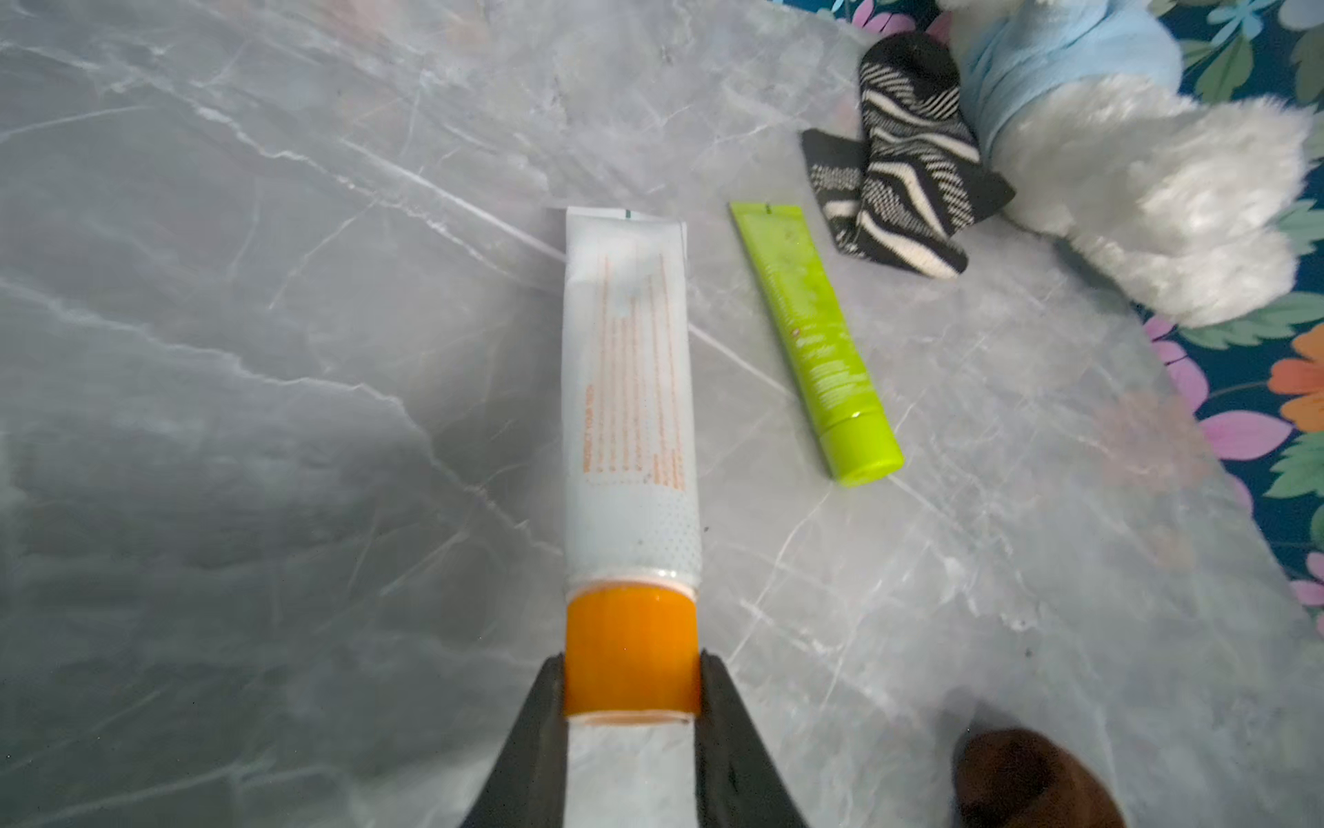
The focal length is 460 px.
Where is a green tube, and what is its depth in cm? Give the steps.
Location: (816, 336)
Edge pixels: (758, 203), (873, 481)
Apparent size = √((873 − 758)² + (481 − 203)²) = 301 px
Physical size ≈ 15.1 cm
Depth = focal length × physical size ÷ apparent size = 460 × 15.1 ÷ 301 = 23.1 cm
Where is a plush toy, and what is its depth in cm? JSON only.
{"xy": [1147, 180], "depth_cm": 23.2}
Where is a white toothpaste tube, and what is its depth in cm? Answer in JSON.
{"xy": [632, 374], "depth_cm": 11.6}
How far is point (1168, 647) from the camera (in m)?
0.253
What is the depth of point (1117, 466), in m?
0.295
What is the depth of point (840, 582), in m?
0.200
